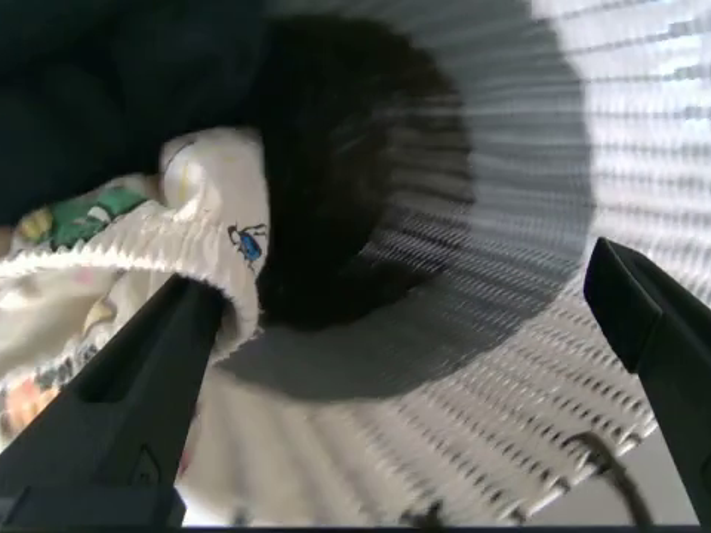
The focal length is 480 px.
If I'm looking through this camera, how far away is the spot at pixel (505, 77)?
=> 44.2 cm
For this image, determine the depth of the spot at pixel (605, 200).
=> 44.5 cm
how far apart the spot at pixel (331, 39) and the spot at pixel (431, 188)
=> 21.1 cm
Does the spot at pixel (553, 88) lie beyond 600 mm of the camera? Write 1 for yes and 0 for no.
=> 0
